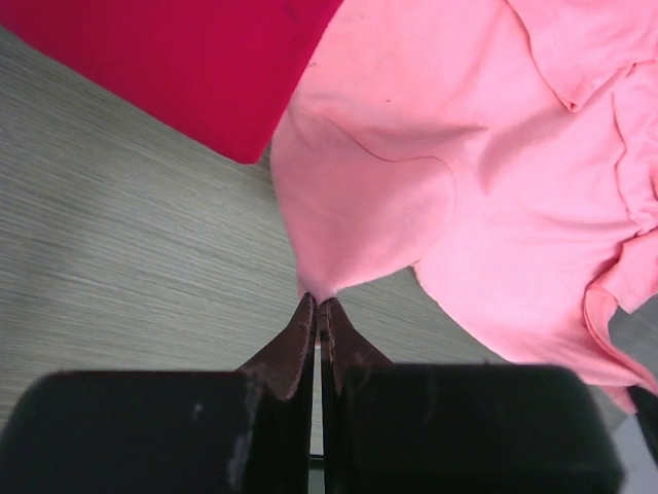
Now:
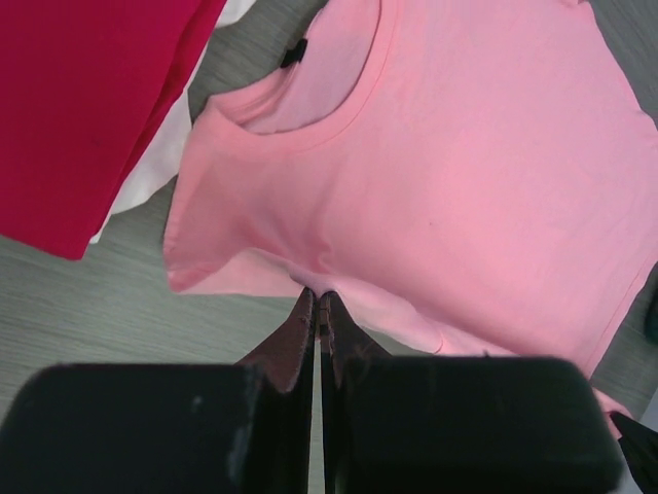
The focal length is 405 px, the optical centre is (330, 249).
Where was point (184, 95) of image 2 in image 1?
out of view
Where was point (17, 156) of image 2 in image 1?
[204, 26]
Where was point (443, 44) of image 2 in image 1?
out of view
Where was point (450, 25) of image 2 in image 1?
out of view
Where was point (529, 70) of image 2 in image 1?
out of view
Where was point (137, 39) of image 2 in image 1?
out of view
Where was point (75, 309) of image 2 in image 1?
[195, 215]
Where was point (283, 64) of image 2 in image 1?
out of view
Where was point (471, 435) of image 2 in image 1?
on the gripper
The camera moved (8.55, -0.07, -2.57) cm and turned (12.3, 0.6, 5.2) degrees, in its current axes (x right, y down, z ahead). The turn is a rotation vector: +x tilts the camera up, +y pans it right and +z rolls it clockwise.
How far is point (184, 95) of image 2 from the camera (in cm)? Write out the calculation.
In image 1: out of view, so can't triangulate
Depth by eye ≈ 24.6 cm
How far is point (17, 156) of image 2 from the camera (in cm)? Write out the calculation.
In image 1: (204, 26)
Lens distortion: small
Corrected for the turn = (204, 26) rotated by (-12.3, -0.6, -5.2) degrees = (196, 139)
Shift in x = 196 − 17 = 179 px
Pixels from centre = 196 − 330 = -134 px
Depth = (focal length × move right − pixels from centre × move ahead) / shift = (405 × 8.55 − (-134) × (-2.57)) / 179 = (3462.75 − 344.38) / 179 = 3118.37 / 179 = 17.4 cm
